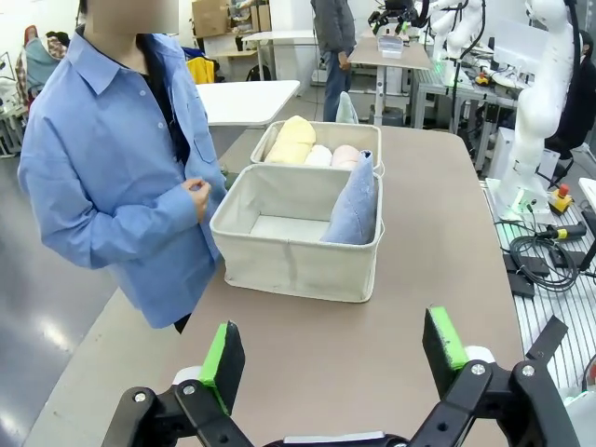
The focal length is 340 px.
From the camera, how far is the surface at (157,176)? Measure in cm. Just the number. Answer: 62
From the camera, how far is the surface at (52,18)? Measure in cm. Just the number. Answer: 264
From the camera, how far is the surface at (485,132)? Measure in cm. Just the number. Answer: 235
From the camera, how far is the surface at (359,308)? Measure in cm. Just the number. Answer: 57
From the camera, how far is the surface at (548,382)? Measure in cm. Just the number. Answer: 7
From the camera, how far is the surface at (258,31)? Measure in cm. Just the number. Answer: 369
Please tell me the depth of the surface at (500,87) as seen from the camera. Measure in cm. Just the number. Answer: 223
